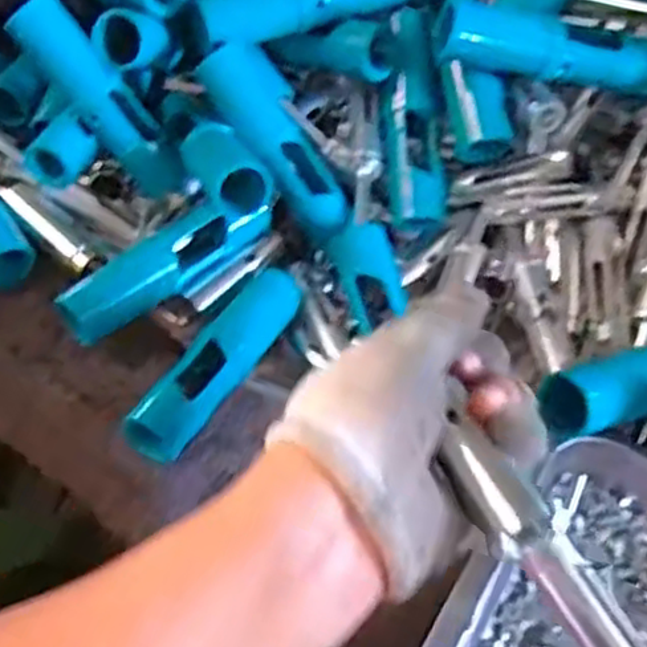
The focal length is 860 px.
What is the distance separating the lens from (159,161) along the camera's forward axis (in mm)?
478

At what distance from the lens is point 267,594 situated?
0.838 feet

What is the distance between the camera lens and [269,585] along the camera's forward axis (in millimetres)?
255

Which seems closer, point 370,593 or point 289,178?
point 370,593

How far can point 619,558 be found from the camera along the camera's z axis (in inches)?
15.47

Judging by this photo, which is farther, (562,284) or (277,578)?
(562,284)

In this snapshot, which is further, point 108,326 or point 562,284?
point 562,284

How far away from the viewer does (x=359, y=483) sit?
258 mm

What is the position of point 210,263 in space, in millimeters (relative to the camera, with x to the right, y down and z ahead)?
(-61, -32, 453)

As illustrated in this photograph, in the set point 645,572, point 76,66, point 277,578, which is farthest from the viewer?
point 76,66

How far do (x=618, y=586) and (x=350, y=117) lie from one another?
28.3 centimetres

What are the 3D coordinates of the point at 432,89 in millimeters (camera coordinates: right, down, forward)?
(58, -128, 478)

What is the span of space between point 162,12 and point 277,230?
134 mm

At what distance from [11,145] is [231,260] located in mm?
143

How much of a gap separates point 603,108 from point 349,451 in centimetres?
32.0

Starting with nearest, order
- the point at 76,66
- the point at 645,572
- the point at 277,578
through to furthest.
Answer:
1. the point at 277,578
2. the point at 645,572
3. the point at 76,66

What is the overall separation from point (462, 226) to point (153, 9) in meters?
0.208

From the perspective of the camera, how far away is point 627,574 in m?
0.388

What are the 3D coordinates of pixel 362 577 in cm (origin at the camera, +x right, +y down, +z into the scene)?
(1.2, 7.9, 26.8)

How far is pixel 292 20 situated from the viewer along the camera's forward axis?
47.0 cm

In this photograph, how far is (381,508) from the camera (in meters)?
0.259

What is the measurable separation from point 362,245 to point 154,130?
0.434 feet

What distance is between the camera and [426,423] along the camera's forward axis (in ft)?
0.917
